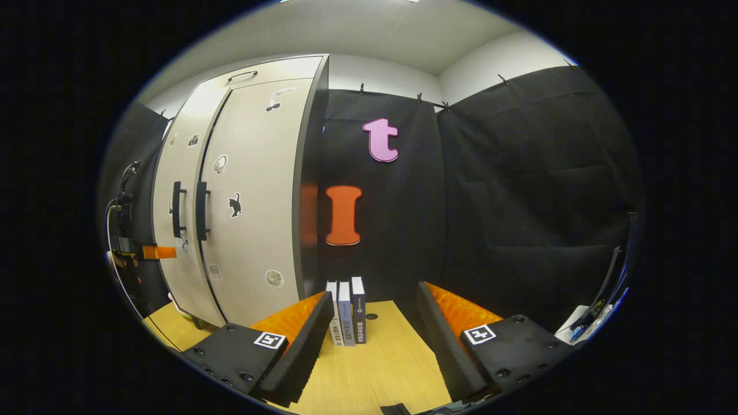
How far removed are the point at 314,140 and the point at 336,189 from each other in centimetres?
35.3

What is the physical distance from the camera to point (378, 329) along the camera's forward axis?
65.2 centimetres

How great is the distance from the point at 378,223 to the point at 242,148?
0.716 metres

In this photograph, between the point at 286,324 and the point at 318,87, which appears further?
the point at 318,87

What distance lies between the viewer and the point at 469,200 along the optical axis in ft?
2.932

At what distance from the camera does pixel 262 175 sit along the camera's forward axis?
1.130ft

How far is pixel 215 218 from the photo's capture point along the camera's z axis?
319mm

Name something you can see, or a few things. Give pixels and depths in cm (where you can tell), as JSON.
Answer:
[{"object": "wooden table", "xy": [375, 374]}, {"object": "cabinet", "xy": [254, 230], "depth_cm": 34.4}]

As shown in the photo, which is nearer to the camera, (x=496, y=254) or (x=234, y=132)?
(x=234, y=132)

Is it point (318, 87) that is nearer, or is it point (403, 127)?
point (318, 87)

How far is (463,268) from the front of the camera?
89.9 cm

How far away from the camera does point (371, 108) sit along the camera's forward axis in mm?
902

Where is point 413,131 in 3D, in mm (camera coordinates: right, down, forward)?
(254, -526, 951)

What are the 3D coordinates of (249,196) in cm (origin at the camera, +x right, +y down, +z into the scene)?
(-26.0, -3.9, 34.0)

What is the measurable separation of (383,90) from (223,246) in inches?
51.88

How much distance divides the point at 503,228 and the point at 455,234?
29.3 cm

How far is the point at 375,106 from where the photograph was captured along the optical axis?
90.9 centimetres

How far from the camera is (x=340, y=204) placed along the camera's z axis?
2.776 feet
